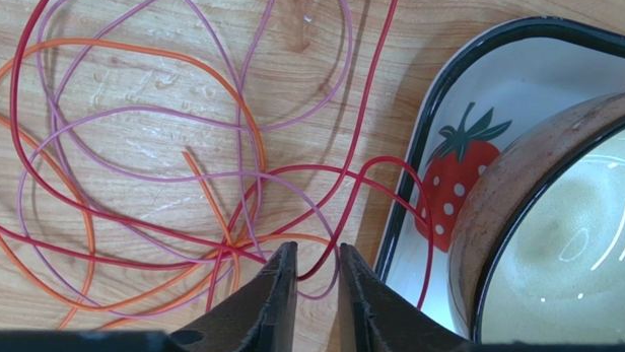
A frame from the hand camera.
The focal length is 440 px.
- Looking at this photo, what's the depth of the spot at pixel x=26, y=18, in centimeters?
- Depth: 15.1 centimeters.
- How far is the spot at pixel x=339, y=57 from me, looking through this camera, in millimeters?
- The depth is 167 millimeters.
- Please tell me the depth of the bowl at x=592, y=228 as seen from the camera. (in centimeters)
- About 18.7 centimeters.
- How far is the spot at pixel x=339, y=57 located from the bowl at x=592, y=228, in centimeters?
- I'd say 13.3 centimeters.
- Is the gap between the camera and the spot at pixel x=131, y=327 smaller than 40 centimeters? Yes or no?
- Yes.
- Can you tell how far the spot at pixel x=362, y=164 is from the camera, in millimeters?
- It's 181 millimeters away.
